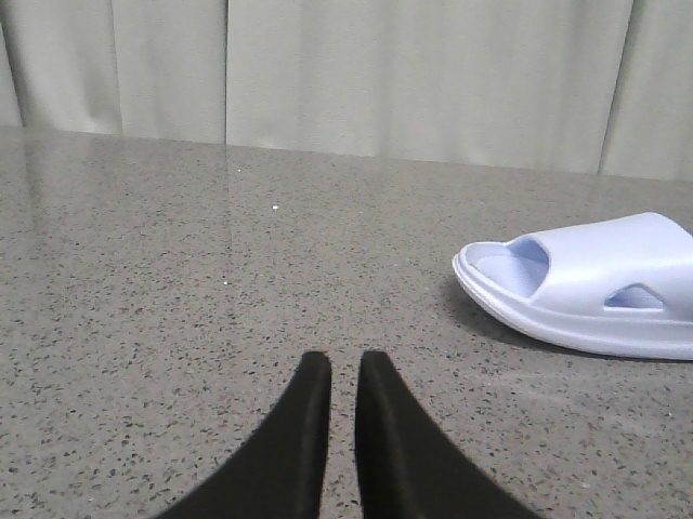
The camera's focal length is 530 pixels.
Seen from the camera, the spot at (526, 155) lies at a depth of 628 mm.
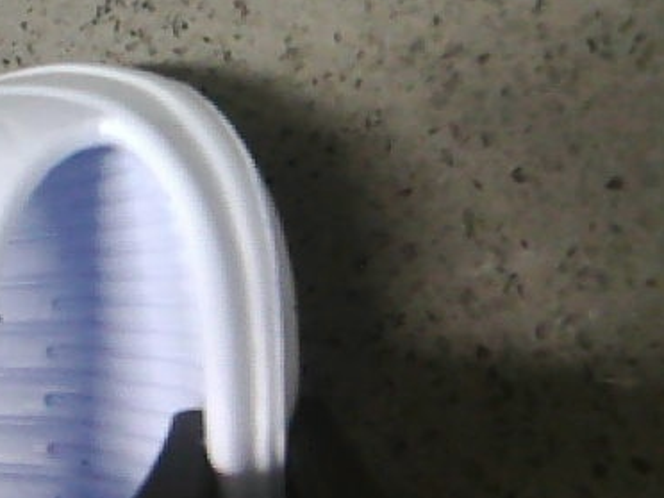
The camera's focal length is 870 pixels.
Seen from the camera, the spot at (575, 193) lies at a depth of 138 mm.
